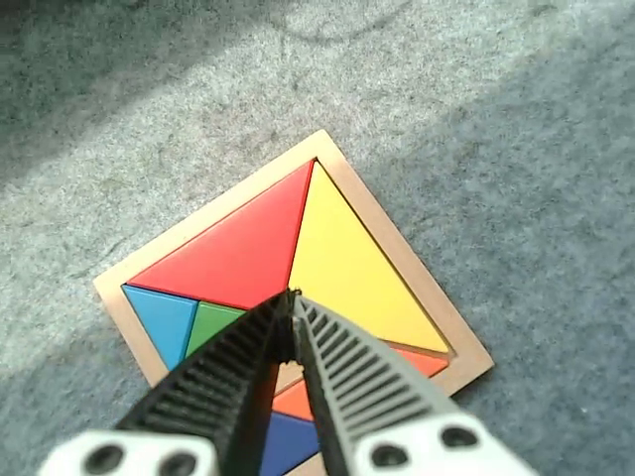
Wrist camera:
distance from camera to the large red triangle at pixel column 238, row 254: 18.9 centimetres
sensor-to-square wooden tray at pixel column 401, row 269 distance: 18.4 centimetres
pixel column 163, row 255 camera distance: 19.3 centimetres
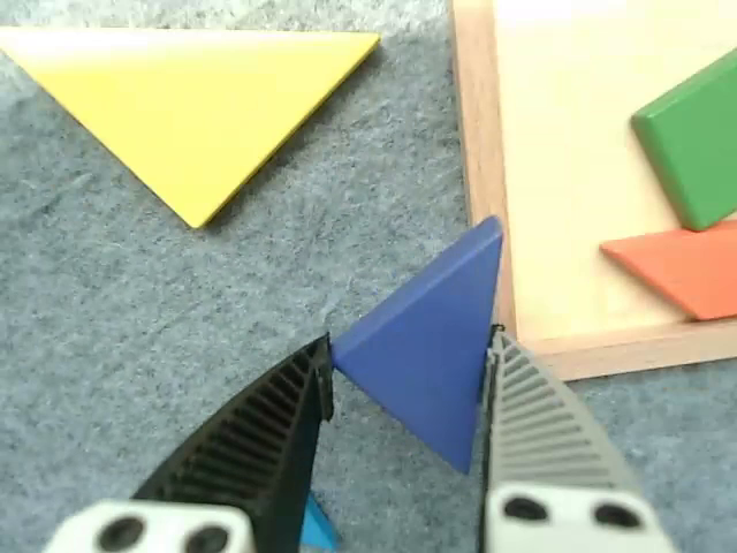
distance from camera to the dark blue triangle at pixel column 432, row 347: 11.8 centimetres
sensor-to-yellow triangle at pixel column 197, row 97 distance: 12.8 centimetres
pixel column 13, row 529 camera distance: 18.5 centimetres
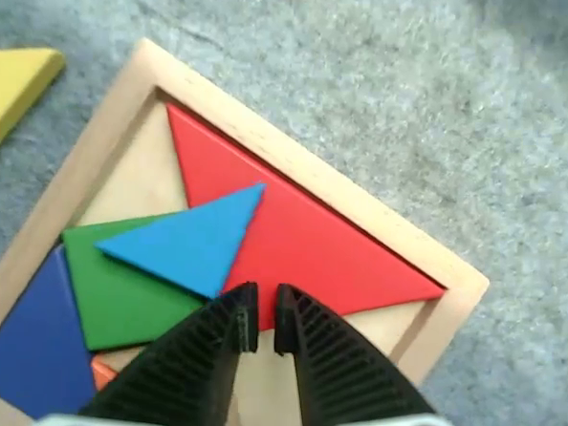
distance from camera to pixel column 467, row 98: 13.4 centimetres
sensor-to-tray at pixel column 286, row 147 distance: 12.3 centimetres
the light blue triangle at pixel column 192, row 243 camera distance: 11.8 centimetres
